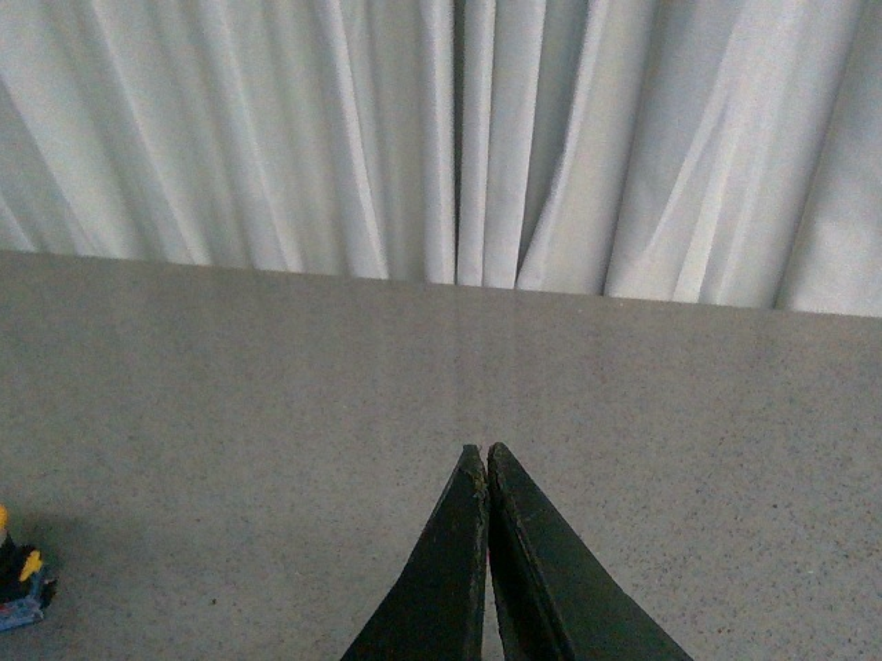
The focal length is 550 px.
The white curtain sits 0.498m from the camera.
